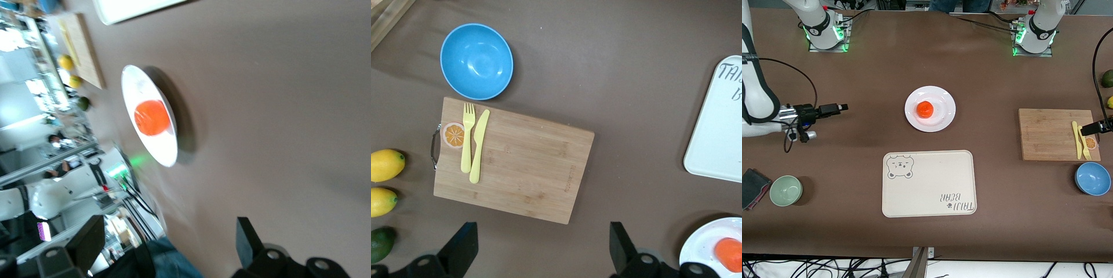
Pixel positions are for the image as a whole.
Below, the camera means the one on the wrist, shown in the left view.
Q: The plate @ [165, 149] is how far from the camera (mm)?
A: 482 mm
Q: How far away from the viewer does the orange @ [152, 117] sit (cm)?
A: 41 cm
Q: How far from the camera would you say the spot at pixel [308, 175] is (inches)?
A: 9 in
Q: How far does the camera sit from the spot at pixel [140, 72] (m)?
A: 0.41 m
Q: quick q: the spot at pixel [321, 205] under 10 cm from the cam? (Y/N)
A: N
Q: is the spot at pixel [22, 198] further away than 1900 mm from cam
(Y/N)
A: N
